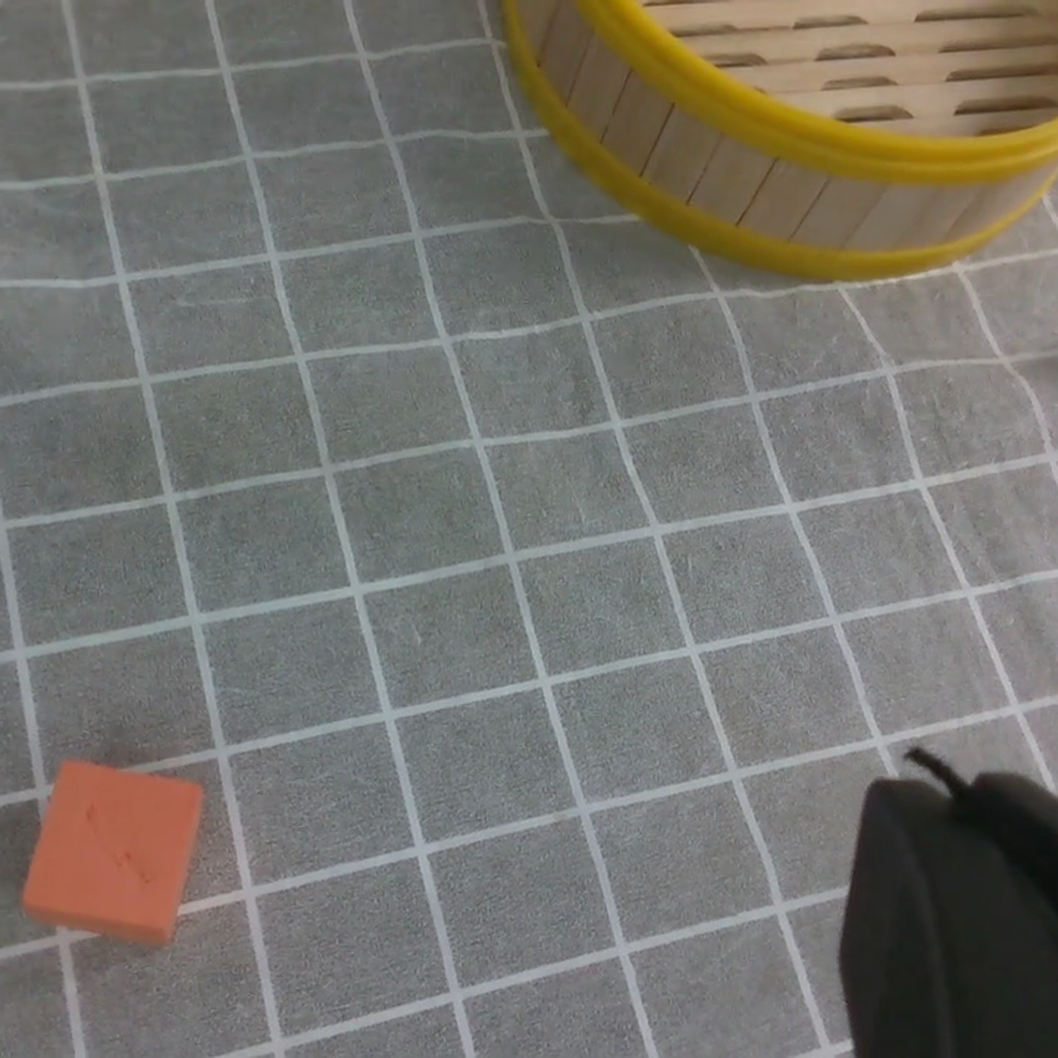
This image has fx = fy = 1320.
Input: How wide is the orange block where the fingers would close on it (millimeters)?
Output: 36mm
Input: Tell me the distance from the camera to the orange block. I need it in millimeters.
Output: 318mm
